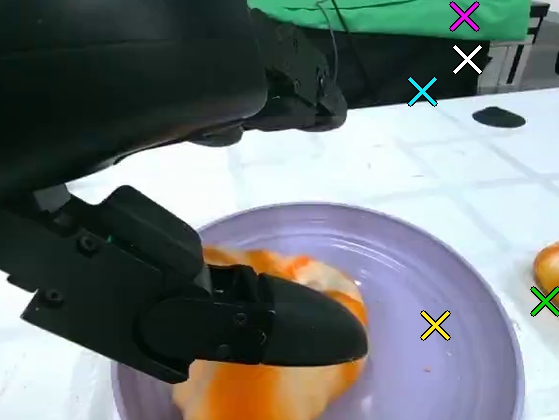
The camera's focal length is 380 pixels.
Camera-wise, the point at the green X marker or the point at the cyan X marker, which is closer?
point at the green X marker
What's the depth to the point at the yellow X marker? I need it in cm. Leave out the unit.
21.7
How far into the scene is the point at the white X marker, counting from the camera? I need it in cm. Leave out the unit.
67.0
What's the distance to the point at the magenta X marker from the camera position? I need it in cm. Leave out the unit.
62.1
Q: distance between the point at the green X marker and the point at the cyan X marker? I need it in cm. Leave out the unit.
54.6
